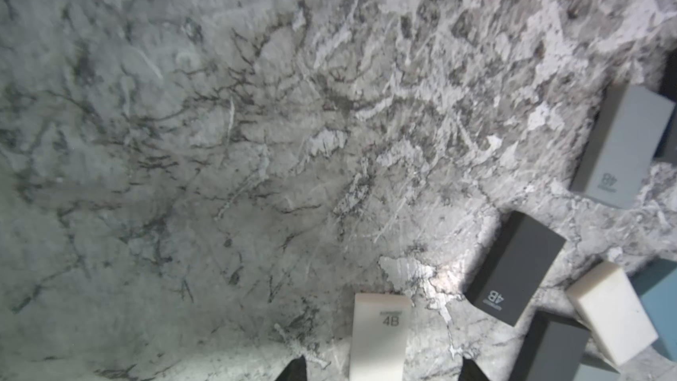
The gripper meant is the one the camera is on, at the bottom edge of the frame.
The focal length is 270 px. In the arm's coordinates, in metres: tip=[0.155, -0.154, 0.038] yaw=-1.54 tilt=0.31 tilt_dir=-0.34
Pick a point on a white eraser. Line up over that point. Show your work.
White eraser: pixel (377, 345)
Going straight down, the gripper lands at: (372, 334)
Offset right in the picture ≈ 0.003 m
Offset up in the picture ≈ -0.005 m
Picture right, in the arm's axes = (cos(yaw), sin(yaw)) = (cos(-1.54), sin(-1.54)) = (0.031, -1.000)
Picture up, in the arm's axes = (-sin(yaw), cos(yaw)) = (1.000, 0.031)
Move = offset right × picture right + offset up × picture up = 0.003 × (0.031, -1.000) + (-0.005) × (1.000, 0.031) = (-0.005, -0.003) m
Goal = tip + move = (0.155, -0.154) + (-0.005, -0.003) = (0.150, -0.157) m
Distance to move = √((-0.005)² + (-0.003)²) = 0.006 m
Already lined up (within 0.02 m)? 0.006 < 0.02, so yes
